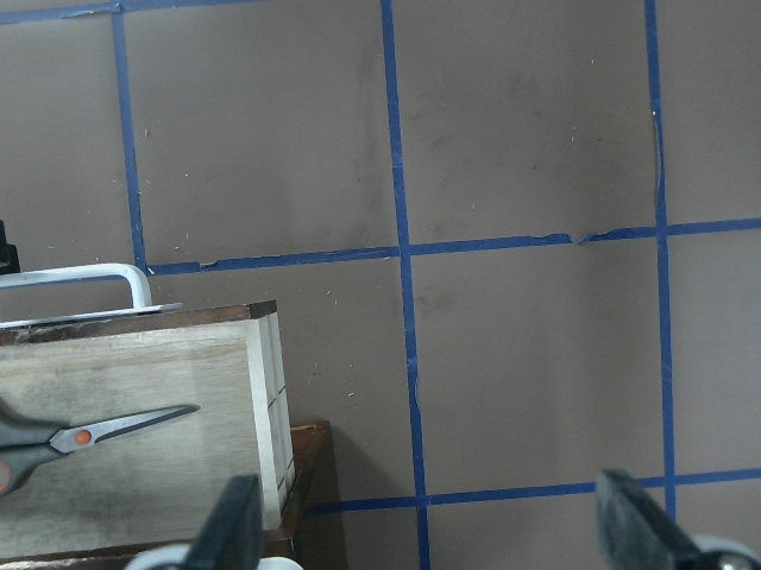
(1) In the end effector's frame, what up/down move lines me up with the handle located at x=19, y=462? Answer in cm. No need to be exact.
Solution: down: 9cm
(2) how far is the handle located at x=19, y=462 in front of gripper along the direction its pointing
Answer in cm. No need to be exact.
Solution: 21cm
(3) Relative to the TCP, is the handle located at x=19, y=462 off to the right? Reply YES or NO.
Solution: NO
